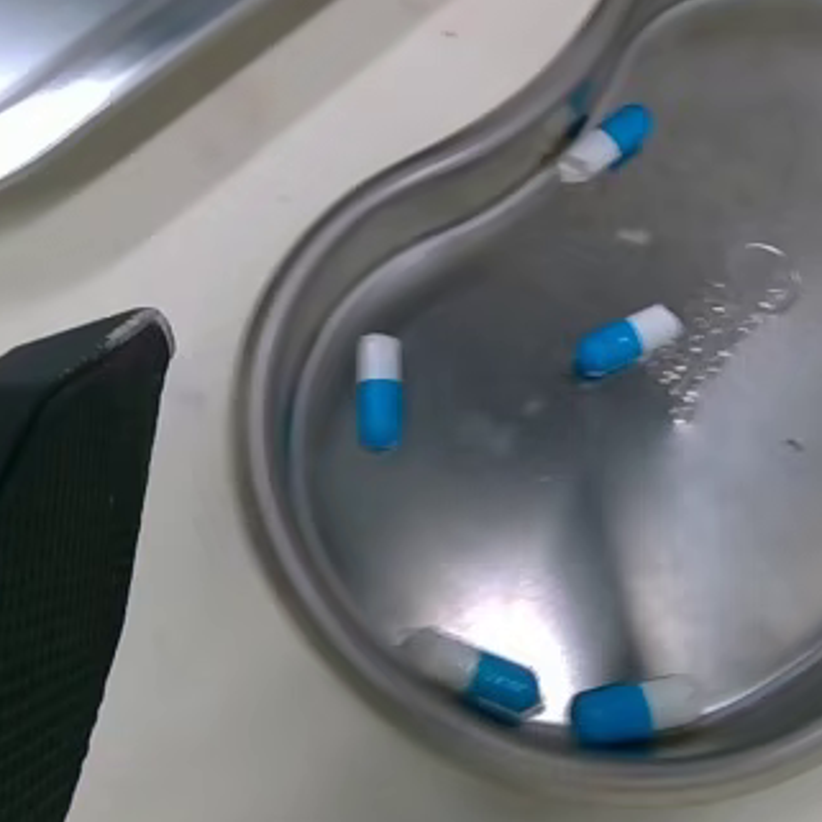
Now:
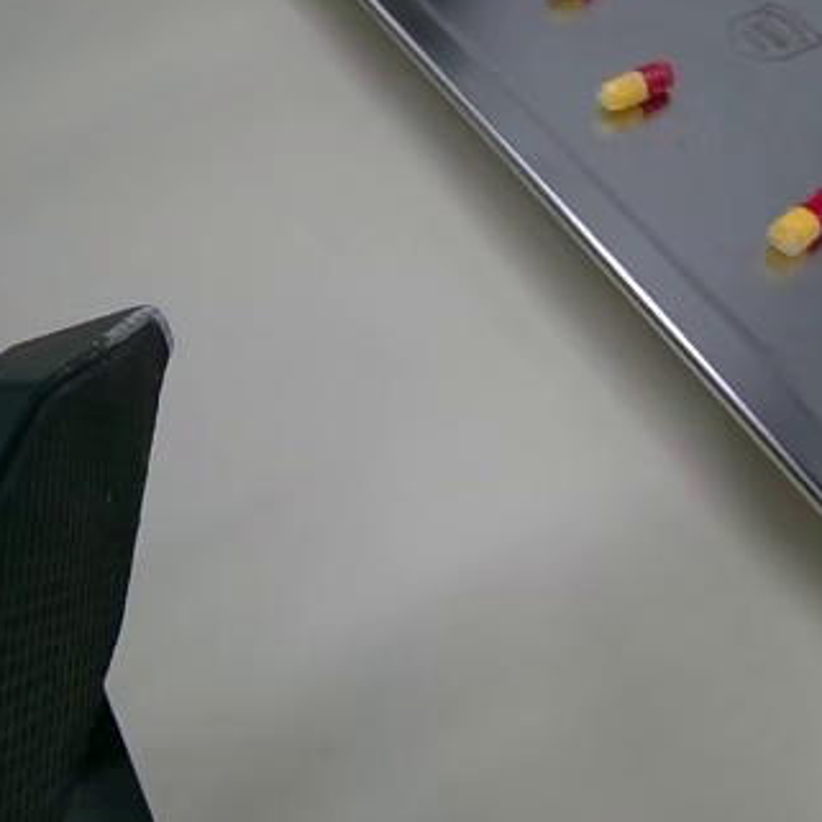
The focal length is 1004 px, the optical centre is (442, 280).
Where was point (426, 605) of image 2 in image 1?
out of view
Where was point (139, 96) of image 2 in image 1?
out of view
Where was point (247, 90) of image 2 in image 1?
out of view
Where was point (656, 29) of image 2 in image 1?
out of view
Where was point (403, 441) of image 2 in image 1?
out of view
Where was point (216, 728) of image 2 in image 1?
out of view
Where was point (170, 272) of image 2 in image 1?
out of view
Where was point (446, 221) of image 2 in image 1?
out of view
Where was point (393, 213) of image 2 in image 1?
out of view
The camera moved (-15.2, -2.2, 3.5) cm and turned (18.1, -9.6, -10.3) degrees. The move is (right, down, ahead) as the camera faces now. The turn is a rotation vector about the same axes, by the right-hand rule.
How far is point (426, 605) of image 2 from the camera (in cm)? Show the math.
Same point in image 1: out of view, so can't triangulate
Depth by eye ≈ 17.1 cm
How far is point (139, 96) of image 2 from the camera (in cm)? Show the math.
Same point in image 1: out of view, so can't triangulate
Depth by eye ≈ 25.7 cm
